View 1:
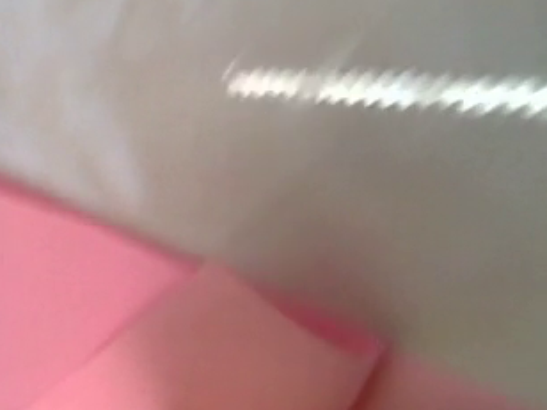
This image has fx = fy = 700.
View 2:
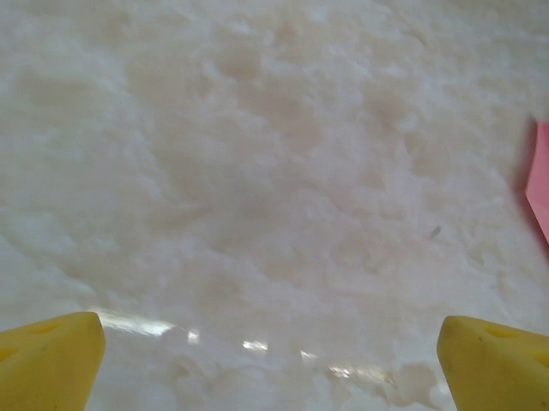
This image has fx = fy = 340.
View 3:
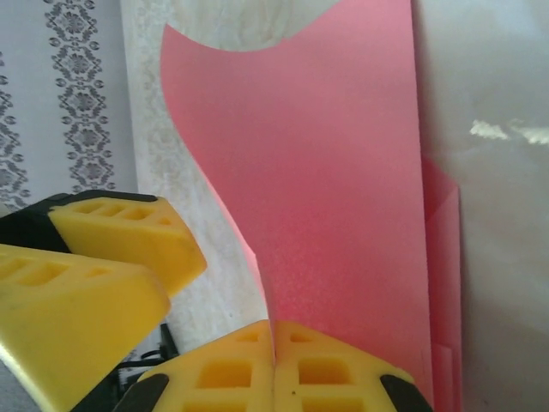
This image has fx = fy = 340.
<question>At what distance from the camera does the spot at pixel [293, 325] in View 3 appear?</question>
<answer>8.5 centimeters</answer>
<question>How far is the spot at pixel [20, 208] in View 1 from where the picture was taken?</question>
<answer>10.1 centimeters</answer>
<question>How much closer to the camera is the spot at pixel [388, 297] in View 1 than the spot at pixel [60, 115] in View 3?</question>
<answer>44.9 centimeters</answer>
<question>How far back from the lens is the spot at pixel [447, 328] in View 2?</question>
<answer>9.0 centimeters</answer>
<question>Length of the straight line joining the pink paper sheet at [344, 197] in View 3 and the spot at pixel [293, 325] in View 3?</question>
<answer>4.2 centimeters</answer>
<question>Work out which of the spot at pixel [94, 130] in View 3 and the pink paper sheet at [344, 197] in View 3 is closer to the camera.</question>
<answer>the pink paper sheet at [344, 197] in View 3</answer>
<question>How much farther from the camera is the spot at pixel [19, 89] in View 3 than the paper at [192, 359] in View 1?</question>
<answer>39.9 centimeters</answer>
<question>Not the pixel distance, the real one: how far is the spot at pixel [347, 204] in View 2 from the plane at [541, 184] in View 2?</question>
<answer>17.7 centimeters</answer>
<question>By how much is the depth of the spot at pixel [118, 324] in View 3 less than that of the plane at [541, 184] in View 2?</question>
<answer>20.1 centimeters</answer>
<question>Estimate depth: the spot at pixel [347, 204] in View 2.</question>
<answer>25.8 centimeters</answer>
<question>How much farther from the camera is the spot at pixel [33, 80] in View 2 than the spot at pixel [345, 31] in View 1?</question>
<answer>19.1 centimeters</answer>
